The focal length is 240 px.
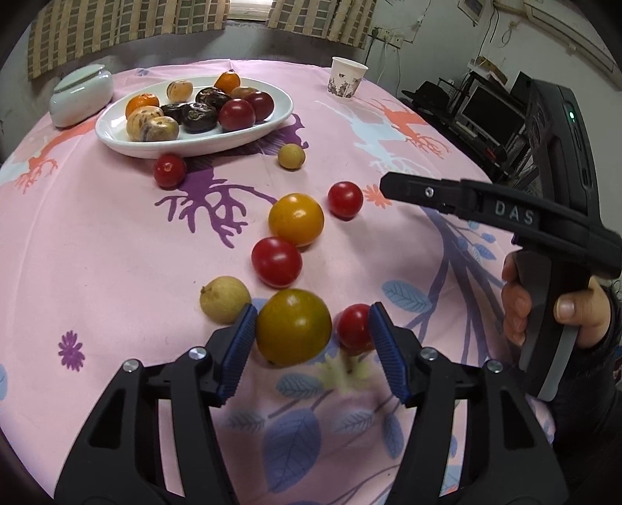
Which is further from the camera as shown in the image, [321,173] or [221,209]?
[321,173]

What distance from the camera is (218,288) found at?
116 mm

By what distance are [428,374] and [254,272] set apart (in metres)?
0.119

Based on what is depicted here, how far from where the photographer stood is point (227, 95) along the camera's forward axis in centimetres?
22.7

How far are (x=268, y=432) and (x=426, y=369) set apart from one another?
85mm

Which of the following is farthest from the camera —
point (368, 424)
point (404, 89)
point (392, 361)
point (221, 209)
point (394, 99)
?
point (404, 89)

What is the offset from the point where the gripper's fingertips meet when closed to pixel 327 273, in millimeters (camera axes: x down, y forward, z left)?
(-16, 35, -12)

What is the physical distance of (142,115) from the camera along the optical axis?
173 millimetres

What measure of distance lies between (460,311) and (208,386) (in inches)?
7.72

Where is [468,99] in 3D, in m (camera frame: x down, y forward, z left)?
(-0.987, 1.113, -1.061)

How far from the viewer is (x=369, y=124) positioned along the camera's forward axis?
13.82 inches

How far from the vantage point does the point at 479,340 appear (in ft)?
0.511

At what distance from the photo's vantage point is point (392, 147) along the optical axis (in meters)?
0.317

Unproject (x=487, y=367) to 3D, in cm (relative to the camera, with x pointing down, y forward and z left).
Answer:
(4.2, 5.8, -6.2)

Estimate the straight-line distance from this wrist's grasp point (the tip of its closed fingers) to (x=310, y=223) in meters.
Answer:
0.055

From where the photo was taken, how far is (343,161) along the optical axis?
0.260 meters

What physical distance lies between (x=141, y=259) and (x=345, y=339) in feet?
0.466

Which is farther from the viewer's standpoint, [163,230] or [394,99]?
[394,99]

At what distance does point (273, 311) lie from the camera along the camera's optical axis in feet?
0.360

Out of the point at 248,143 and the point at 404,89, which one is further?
the point at 404,89

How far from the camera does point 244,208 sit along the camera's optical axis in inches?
7.05

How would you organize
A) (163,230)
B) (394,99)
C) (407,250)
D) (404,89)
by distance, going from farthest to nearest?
(404,89) > (394,99) > (407,250) > (163,230)

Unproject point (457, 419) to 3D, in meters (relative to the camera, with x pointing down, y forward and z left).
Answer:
(0.125, 0.113, -0.106)

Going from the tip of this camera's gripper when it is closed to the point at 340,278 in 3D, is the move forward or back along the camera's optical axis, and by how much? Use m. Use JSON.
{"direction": "forward", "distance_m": 0.035}

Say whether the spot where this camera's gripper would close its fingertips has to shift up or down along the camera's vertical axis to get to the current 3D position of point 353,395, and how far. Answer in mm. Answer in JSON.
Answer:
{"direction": "down", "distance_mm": 50}

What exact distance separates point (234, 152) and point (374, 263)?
0.565 feet

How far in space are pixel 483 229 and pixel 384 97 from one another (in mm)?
417
